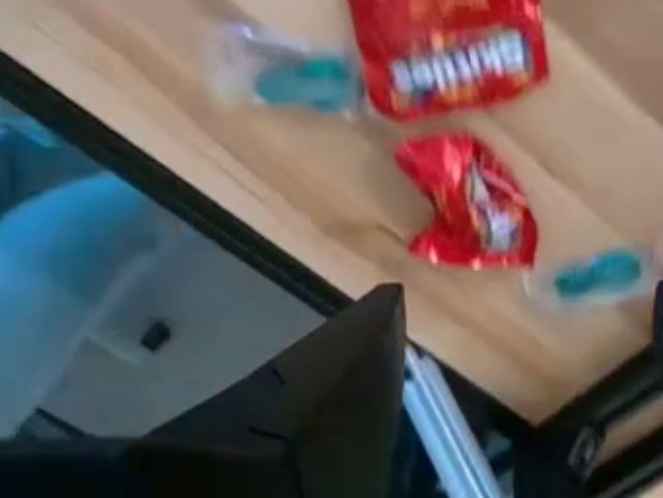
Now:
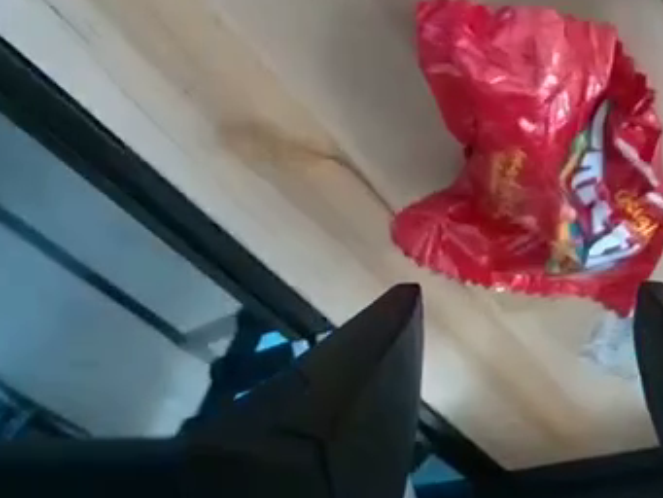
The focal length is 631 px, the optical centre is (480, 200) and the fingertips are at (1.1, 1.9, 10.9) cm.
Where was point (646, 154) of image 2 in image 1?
[498, 175]
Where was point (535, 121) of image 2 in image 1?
[450, 180]
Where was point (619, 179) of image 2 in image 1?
[490, 188]
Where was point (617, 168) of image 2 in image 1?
[487, 183]
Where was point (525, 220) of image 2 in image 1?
[461, 226]
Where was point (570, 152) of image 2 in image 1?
[466, 189]
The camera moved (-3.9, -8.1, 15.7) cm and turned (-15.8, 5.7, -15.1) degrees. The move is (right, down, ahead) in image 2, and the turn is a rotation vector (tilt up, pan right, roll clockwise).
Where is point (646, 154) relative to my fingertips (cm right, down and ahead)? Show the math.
In image 1: (498, 175)
Lens distortion: small
With the camera's turn undone = (498, 175) rotated by (15.8, -5.7, 15.1) degrees = (465, -7)
Parallax in x = 465 - 646 = -181 px
Pixels from centre = 465 - 480 = -15 px
Depth = (focal length × move right - pixels from centre × move ahead) / parallax = (631 × (-3.9) - (-15) × 15.7) / (-181) = (-2460.9 - (-235.5)) / (-181) = -2225.4 / (-181) = 12.3 cm
Right of the camera = (x - centre x) × depth / focal length = (646 - 480) × 12.3 / 631 = 3.2 cm
Down from the camera = (y - centre y) × depth / focal length = (154 - 200) × 12.3 / 631 = -0.9 cm
From the fingertips = (right, down, depth) - fingertips = (3.2, -0.9, 12.3) - (1.1, 1.9, 10.9) = (2.1, -2.8, 1.4) cm
Between the fingers? no
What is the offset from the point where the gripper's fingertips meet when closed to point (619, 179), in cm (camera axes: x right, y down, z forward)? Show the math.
In image 1: (490, 188)
Lens distortion: small
With the camera's turn undone = (490, 188) rotated by (15.8, -5.7, 15.1) degrees = (453, 5)
Parallax in y = 5 - 179 = -174 px
Pixels from centre = 5 - 200 = -195 px
Depth = (focal length × move down - pixels from centre × move ahead) / parallax = (631 × (-8.1) - (-195) × 15.7) / (-174) = (-5111.1 - (-3061.5)) / (-174) = -2049.6 / (-174) = 11.8 cm
Right of the camera = (x - centre x) × depth / focal length = (619 - 480) × 11.8 / 631 = 2.6 cm
Down from the camera = (y - centre y) × depth / focal length = (179 - 200) × 11.8 / 631 = -0.4 cm
From the fingertips = (right, down, depth) - fingertips = (2.6, -0.4, 11.8) - (1.1, 1.9, 10.9) = (1.5, -2.3, 0.9) cm
Between the fingers? no
